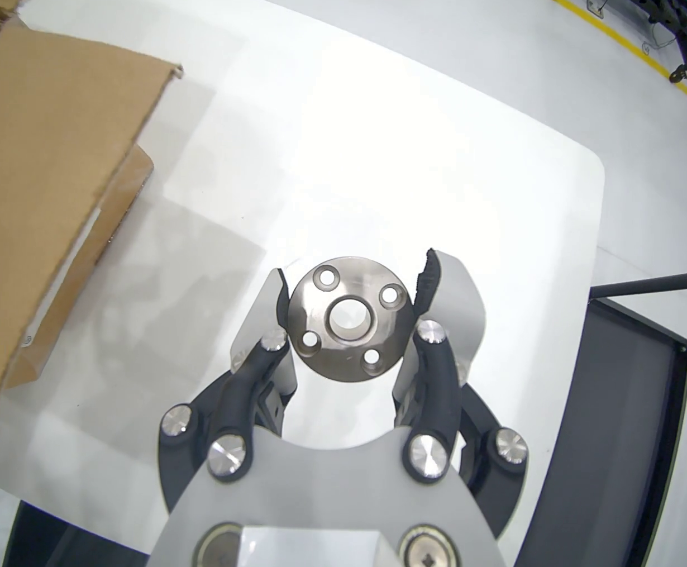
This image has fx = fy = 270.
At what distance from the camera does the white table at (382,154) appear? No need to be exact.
~12in
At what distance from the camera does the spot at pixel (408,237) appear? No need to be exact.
~11in
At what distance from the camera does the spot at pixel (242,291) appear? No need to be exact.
~10in
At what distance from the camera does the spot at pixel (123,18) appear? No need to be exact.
~10in
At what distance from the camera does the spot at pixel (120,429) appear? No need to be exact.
~9in
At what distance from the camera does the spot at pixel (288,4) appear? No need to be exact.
~39in
